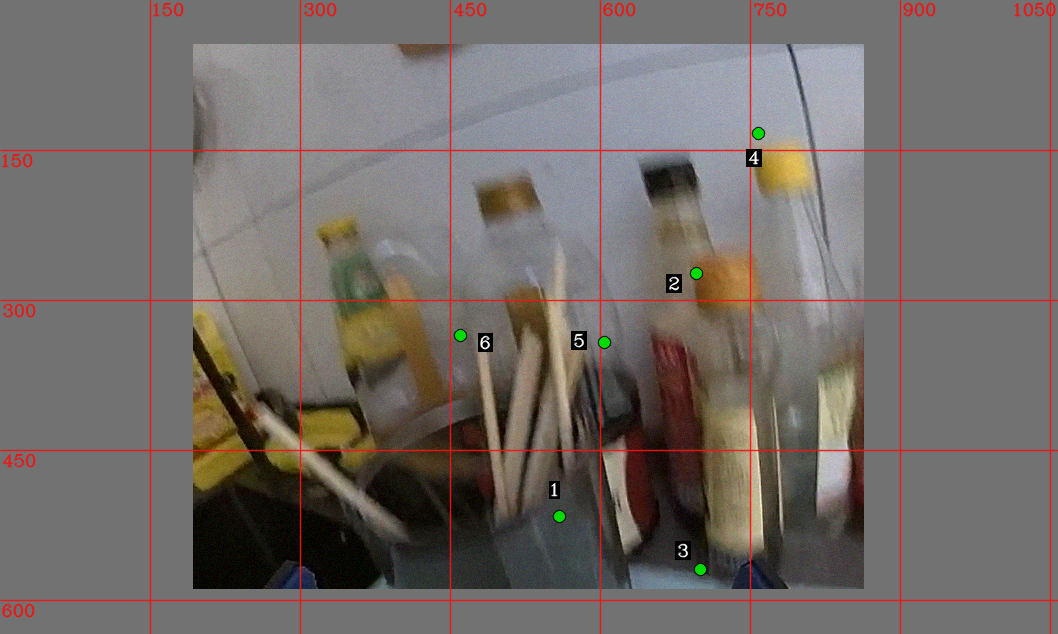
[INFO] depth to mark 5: 310 mm
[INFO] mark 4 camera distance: 291 mm
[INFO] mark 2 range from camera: 243 mm
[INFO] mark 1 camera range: 168 mm
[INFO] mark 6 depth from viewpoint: 362 mm
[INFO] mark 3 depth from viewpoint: 301 mm
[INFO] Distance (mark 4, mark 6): 240 mm
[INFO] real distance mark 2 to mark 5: 85 mm
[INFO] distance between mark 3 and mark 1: 193 mm
